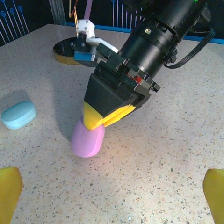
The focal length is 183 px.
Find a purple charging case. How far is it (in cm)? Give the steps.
Pixel: (88, 139)
Endpoints: (73, 136), (102, 143)
Size in pixels = sqrt((102 - 73)^2 + (143 - 136)^2) = 30 px
Actual size ≈ 4.2 cm
Distance from the camera = focal length * actual size / size in pixels = 183 * 4.2 / 30 = 25.6 cm
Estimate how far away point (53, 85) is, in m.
0.415
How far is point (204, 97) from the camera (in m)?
0.358
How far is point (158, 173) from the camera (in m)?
0.245
